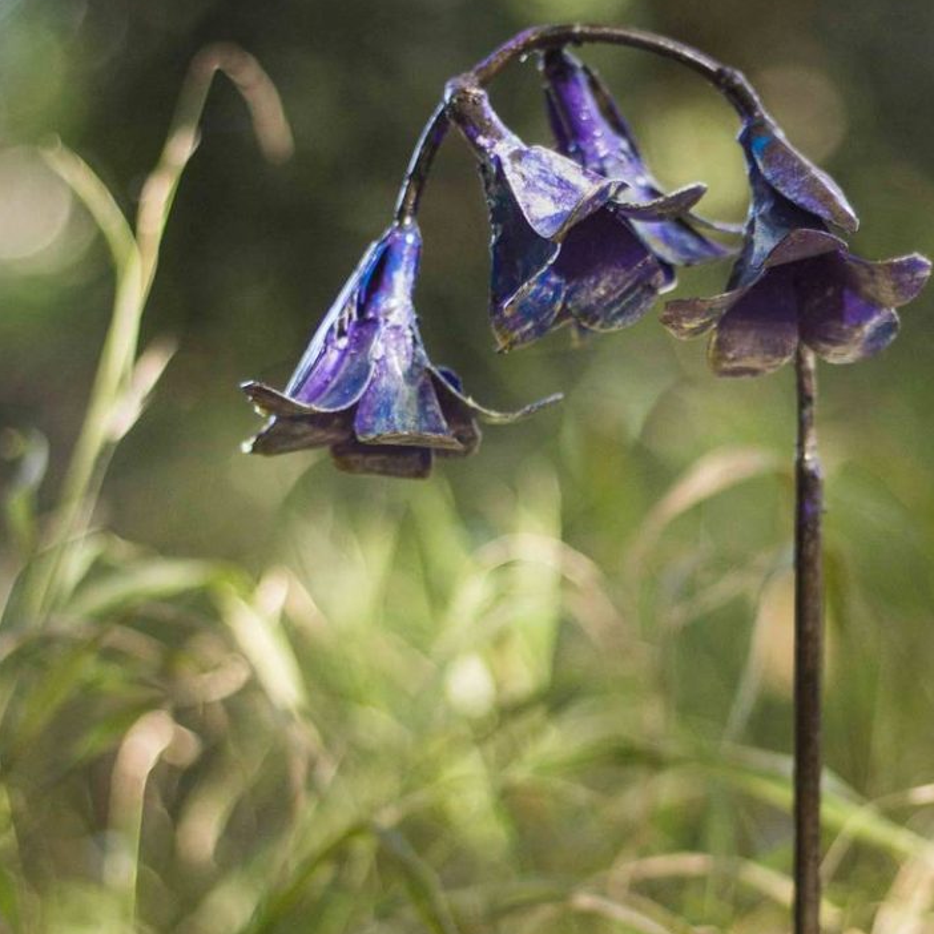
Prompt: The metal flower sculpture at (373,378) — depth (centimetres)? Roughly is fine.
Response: The depth is 49 centimetres.

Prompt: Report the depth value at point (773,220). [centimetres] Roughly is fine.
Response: Depth: 49 centimetres.

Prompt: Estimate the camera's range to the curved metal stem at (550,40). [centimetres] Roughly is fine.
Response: Approximately 51 centimetres.

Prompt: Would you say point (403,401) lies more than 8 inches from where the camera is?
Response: yes

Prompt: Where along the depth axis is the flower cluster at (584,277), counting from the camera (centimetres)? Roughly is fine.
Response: 51 centimetres from the camera.

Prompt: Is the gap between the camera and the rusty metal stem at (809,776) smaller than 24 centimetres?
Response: no

